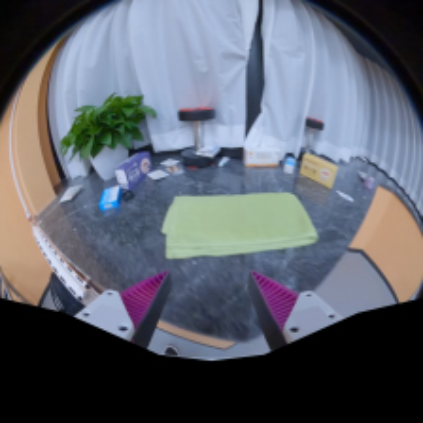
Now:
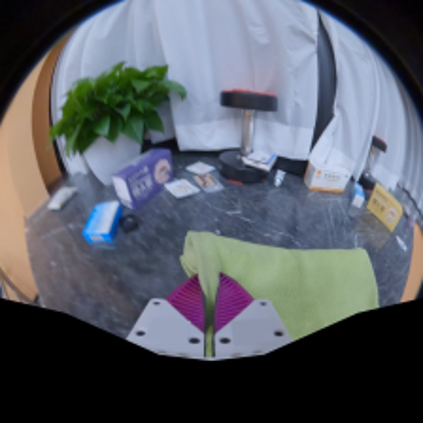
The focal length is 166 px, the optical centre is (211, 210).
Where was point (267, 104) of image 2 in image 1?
[206, 115]
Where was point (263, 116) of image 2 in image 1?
[208, 122]
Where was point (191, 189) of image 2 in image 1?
[164, 175]
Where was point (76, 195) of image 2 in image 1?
[82, 190]
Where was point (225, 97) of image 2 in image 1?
[181, 115]
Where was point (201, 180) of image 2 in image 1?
[170, 169]
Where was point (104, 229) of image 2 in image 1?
[114, 199]
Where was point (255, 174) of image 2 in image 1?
[205, 161]
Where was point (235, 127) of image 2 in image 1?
[190, 132]
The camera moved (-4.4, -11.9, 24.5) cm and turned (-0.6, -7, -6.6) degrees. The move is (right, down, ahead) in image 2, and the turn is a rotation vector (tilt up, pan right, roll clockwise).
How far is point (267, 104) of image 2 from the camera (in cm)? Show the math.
Same point in image 1: (206, 115)
Lens distortion: too large to triangulate
Depth by eye ~ 33.2 cm
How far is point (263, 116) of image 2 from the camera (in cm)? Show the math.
Same point in image 1: (208, 122)
Lens distortion: too large to triangulate
Depth by eye ~ 45.1 cm
